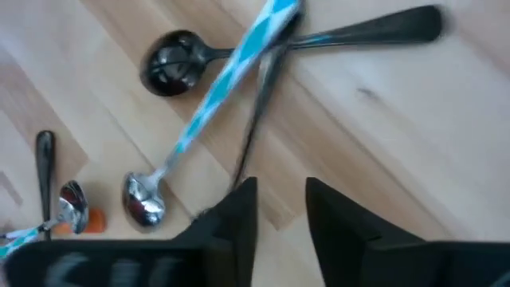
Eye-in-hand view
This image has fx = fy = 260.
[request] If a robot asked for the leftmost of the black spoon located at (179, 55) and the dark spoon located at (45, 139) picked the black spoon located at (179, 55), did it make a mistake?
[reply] yes
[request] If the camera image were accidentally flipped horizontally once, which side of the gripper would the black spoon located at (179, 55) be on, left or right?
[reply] right
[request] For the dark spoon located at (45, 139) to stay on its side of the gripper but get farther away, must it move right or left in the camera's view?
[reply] left
